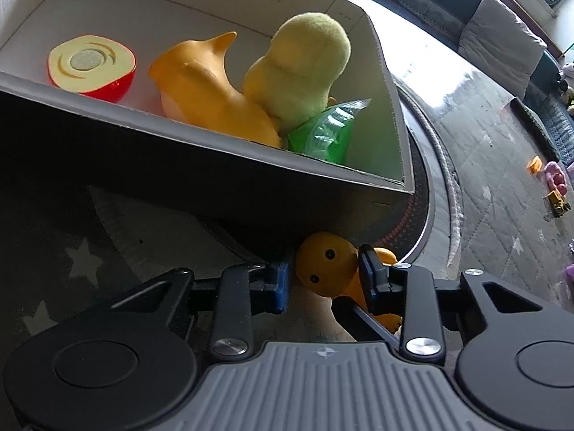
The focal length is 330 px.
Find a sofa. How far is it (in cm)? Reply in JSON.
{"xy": [459, 1], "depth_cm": 158.0}
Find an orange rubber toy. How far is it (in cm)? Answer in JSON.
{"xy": [204, 89], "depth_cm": 14.8}
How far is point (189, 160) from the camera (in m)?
0.120
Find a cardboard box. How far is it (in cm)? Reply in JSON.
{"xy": [200, 170], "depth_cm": 12.6}
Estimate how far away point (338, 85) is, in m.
0.263
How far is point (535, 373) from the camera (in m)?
0.046
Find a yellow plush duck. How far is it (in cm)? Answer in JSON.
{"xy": [298, 72], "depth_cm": 17.5}
